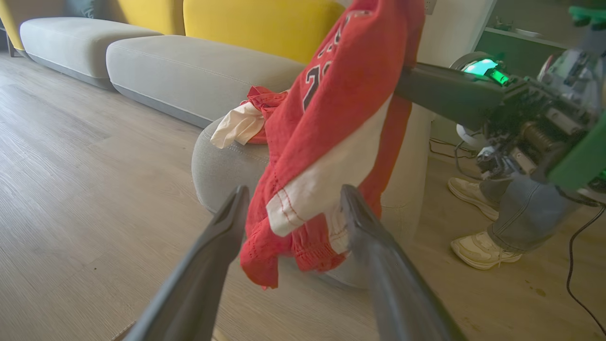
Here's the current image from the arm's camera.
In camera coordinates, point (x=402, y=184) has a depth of 48 cm.
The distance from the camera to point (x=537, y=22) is 111 cm.
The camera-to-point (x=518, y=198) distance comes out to 68 cm.
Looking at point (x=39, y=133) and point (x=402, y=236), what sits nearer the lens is point (x=402, y=236).
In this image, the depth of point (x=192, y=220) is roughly 77 cm.
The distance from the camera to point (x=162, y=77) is 115 cm.
